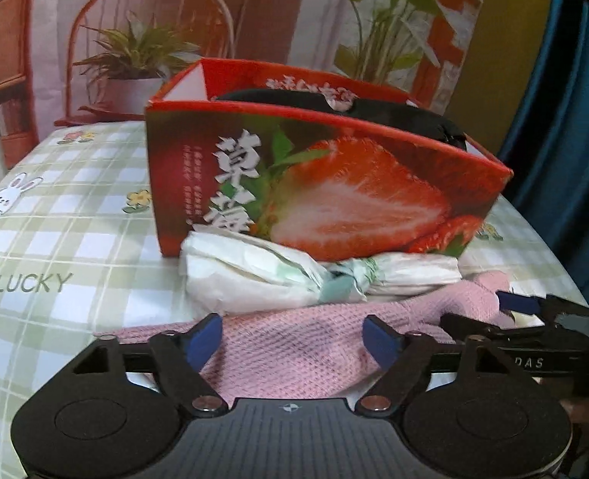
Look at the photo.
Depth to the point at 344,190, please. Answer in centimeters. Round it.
Around 20 centimetres

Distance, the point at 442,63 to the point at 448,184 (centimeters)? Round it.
Around 52 centimetres

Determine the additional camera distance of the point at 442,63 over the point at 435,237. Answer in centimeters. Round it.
Around 25 centimetres

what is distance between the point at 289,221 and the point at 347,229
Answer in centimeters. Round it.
Around 5 centimetres

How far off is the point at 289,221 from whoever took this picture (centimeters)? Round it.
Around 22 centimetres

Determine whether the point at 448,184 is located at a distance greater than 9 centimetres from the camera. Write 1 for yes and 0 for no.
1

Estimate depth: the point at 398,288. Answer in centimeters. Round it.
Around 23 centimetres

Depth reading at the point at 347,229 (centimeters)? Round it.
Around 23 centimetres

